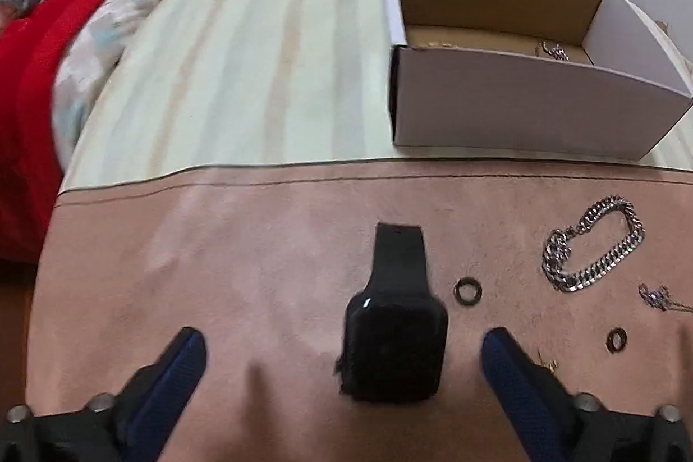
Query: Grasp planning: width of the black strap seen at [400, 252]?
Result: About 1.9 centimeters across.
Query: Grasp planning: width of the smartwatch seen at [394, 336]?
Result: About 3.3 centimeters across.
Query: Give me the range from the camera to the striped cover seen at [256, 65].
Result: The camera is 22.0 centimeters from the striped cover seen at [256, 65].
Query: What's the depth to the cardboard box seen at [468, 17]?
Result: I'd estimate 20.9 centimeters.
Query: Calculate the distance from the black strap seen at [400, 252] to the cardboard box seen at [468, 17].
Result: It comes to 20.1 centimeters.
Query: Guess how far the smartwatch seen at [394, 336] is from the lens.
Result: The smartwatch seen at [394, 336] sits about 10.5 centimeters away.
